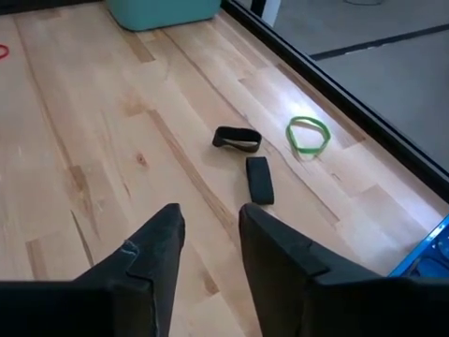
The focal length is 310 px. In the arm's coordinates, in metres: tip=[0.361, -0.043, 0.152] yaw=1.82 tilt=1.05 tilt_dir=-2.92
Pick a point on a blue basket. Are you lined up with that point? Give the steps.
Blue basket: pixel (448, 256)
Where the gripper would land if it went straight down: (189, 324)
Error right in the picture ~ 0.244 m
Error up in the picture ~ 0.061 m
Picture right, in the arm's axes = (cos(yaw), sin(yaw)) = (cos(1.82), sin(1.82)) = (-0.247, 0.969)
Picture up, in the arm's axes = (-sin(yaw), cos(yaw)) = (-0.969, -0.247)
Move = error right * picture right + error up * picture up = 0.244 * (-0.247, 0.969) + 0.061 * (-0.969, -0.247) = (-0.119, 0.221) m
Target = tip + move = (0.361, -0.043) + (-0.119, 0.221) = (0.242, 0.178) m
Distance to move = sqrt((-0.119)**2 + 0.221**2) = 0.251 m
Lined up (within 0.02 m)? 0.251 >= 0.02, so no
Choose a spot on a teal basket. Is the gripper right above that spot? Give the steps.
Teal basket: pixel (138, 14)
Where the gripper would land if it went straight down: (189, 324)
Error right in the picture ~ -0.077 m
Error up in the picture ~ 0.415 m
Picture right, in the arm's axes = (cos(yaw), sin(yaw)) = (cos(1.82), sin(1.82)) = (-0.247, 0.969)
Picture up, in the arm's axes = (-sin(yaw), cos(yaw)) = (-0.969, -0.247)
Move = error right * picture right + error up * picture up = -0.077 * (-0.247, 0.969) + 0.415 * (-0.969, -0.247) = (-0.383, -0.177) m
Target = tip + move = (0.361, -0.043) + (-0.383, -0.177) = (-0.022, -0.220) m
Distance to move = sqrt((-0.383)**2 + (-0.177)**2) = 0.422 m
Lined up (within 0.02 m)? 0.422 >= 0.02, so no
